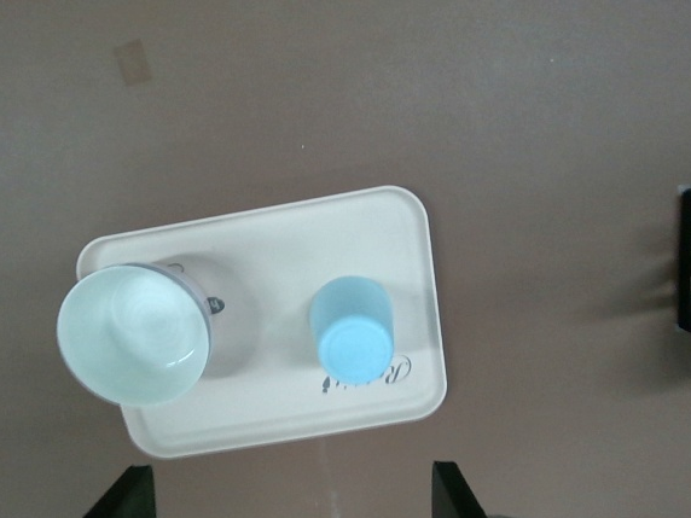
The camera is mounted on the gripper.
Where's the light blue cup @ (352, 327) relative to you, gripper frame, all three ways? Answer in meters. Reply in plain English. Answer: It needs 0.029 m to the right, 0.024 m up and 0.172 m forward.
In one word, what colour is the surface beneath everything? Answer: Brown
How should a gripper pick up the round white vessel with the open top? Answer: Grip it gently by the rim, keeping it level and clear of the other items.
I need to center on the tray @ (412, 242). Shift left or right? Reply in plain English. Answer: From what I can see, right.
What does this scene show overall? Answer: A white rectangular tray with rounded corners lies on a plain brownish surface, with a white bowl at its left end and a light blue cup towards its right. Dark gripper tips show at the bottom edge, and part of a black object is visible at the right edge.
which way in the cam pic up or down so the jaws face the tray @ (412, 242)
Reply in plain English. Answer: Up, as the camera sees it.
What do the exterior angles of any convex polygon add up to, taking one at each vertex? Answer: They add up to 360 degrees.
